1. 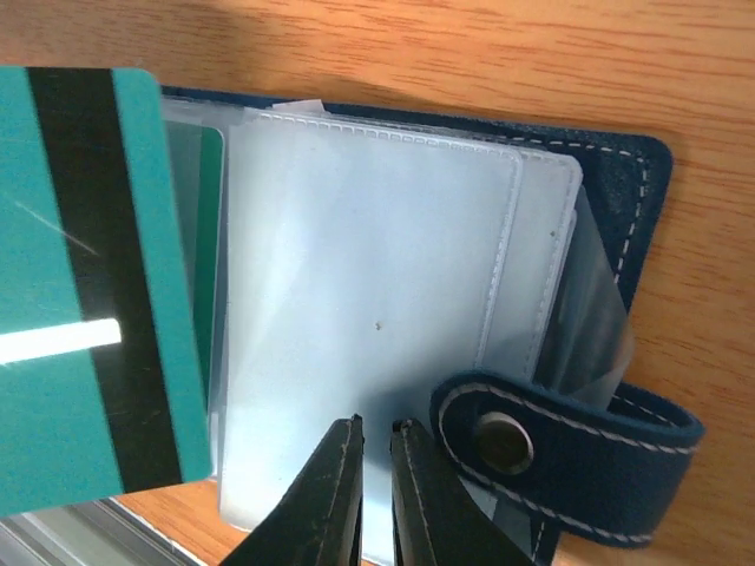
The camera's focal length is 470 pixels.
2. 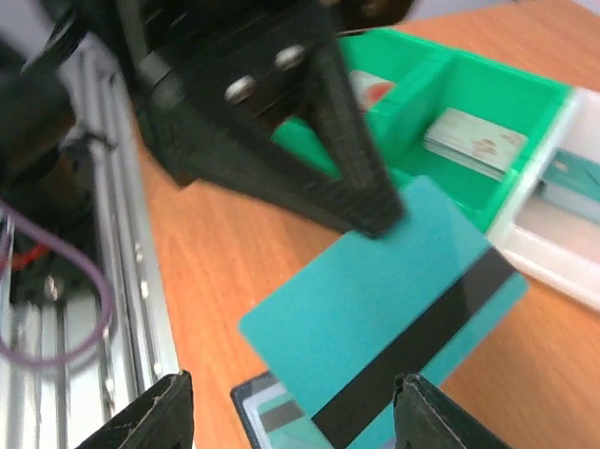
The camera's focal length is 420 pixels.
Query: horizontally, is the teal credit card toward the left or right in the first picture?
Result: left
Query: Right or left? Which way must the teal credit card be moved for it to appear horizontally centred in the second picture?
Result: left
